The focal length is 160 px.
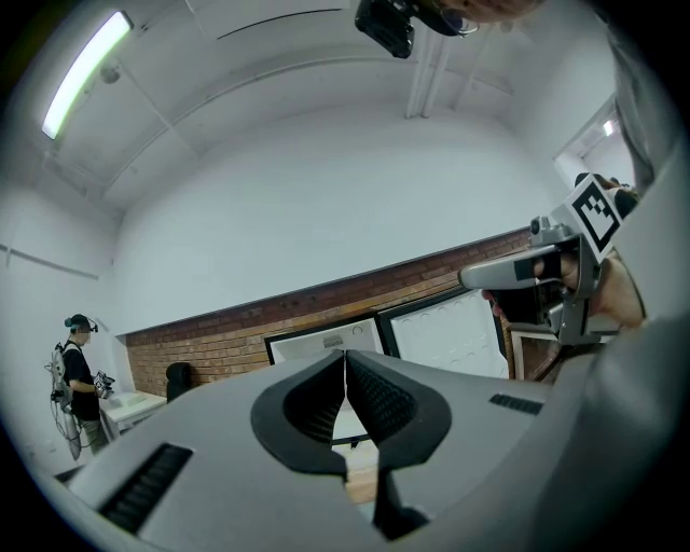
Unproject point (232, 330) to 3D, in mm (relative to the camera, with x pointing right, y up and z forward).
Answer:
(-758, -376, 935)

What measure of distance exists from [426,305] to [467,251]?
0.880 metres

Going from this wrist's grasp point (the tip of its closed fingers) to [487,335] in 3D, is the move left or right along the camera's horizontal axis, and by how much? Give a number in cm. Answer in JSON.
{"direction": "right", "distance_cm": 44.6}

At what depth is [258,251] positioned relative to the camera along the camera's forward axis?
0.899 meters

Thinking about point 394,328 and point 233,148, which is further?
point 233,148

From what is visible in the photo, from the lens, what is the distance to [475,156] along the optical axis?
3.436 feet

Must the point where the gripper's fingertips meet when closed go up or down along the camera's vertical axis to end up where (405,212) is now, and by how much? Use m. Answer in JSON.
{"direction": "up", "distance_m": 0.432}

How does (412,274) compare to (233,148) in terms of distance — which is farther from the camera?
(233,148)

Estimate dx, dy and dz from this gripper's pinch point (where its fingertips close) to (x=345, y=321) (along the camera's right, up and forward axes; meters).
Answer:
(-0.007, -0.102, 0.413)

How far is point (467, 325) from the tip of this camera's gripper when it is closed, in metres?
0.503

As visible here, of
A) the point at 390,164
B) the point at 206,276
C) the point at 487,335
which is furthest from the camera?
the point at 390,164

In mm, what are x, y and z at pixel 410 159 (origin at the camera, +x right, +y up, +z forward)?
(486, 867, 1020)

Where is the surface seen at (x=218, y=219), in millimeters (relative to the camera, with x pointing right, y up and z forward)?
(-907, 396, 958)

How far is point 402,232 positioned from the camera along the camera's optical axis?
2.963 feet

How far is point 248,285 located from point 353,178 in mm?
937

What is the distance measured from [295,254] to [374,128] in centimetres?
126.7

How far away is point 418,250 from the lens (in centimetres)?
88.0

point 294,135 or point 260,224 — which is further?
point 294,135

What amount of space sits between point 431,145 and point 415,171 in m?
0.433

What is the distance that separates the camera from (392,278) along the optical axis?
98.3 cm

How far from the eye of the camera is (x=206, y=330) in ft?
3.062

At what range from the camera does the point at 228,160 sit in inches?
42.50

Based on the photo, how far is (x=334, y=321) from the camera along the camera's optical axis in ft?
1.720

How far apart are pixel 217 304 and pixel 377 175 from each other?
132.8 centimetres

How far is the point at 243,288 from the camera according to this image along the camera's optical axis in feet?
2.809

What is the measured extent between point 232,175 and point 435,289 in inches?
68.41

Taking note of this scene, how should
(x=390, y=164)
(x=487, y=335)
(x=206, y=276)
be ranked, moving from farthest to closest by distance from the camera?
(x=390, y=164) → (x=206, y=276) → (x=487, y=335)
